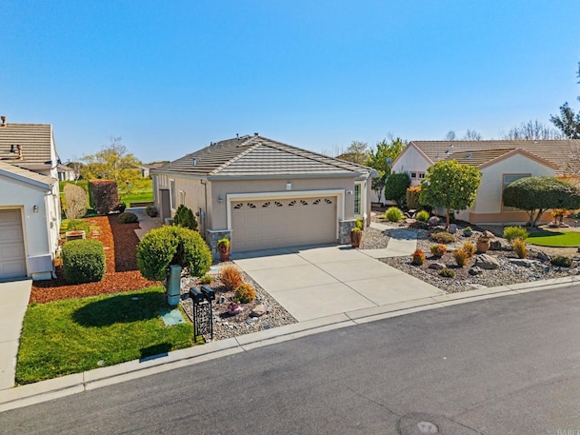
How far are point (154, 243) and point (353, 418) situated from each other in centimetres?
598

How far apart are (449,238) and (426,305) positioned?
8.50m

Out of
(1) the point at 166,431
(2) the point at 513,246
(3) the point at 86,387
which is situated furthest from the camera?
(2) the point at 513,246

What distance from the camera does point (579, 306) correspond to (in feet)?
32.5

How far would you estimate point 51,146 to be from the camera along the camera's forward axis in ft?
58.3

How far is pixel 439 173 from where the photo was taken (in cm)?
2025

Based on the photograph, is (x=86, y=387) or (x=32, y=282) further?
(x=32, y=282)

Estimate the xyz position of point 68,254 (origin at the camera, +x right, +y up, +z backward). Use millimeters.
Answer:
(-6240, -1046, -10999)

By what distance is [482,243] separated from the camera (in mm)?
15289

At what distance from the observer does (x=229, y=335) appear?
809 centimetres

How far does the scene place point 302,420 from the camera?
5.37m

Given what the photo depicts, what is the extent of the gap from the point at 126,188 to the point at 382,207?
22.6 meters

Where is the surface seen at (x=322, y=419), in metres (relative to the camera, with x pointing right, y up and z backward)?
(0.44, -2.76, -5.38)

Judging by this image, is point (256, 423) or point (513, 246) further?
point (513, 246)

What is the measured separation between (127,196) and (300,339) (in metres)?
37.2

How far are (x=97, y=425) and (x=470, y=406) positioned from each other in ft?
17.1

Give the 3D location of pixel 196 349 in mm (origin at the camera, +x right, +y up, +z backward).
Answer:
(-1779, -2524, -7476)

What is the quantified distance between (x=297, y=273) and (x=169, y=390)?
266 inches

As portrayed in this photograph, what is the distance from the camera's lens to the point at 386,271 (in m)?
12.9

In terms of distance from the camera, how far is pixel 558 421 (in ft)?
17.4

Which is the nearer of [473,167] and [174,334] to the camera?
[174,334]

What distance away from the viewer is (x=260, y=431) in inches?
202

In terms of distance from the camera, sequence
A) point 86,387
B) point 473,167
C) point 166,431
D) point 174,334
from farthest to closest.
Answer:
1. point 473,167
2. point 174,334
3. point 86,387
4. point 166,431
